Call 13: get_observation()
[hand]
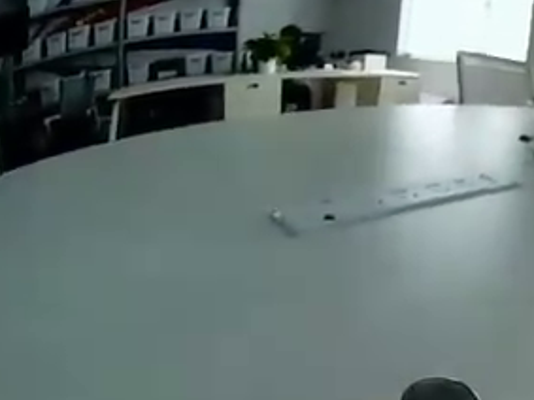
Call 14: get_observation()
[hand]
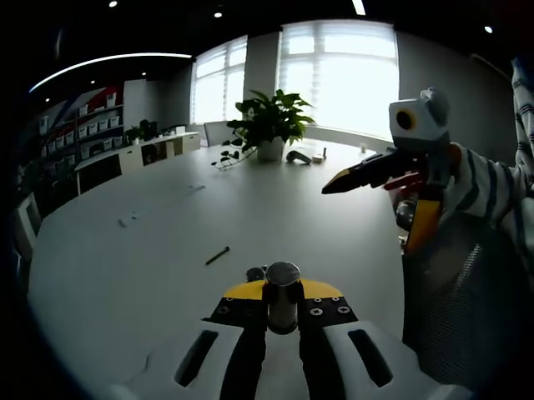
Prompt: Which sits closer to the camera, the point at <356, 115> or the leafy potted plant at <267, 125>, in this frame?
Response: leafy potted plant at <267, 125>

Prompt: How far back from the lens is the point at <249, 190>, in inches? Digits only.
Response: 20.5

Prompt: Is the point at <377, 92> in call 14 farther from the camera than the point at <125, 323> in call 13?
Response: yes

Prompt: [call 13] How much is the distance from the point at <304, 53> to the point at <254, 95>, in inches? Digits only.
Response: 45.2

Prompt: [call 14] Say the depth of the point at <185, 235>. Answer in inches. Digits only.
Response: 12.3

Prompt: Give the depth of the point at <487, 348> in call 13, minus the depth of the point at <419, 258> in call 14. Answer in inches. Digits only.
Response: -2.8

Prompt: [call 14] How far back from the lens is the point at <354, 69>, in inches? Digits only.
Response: 66.9

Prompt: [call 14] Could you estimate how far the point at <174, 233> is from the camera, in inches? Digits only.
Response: 12.3

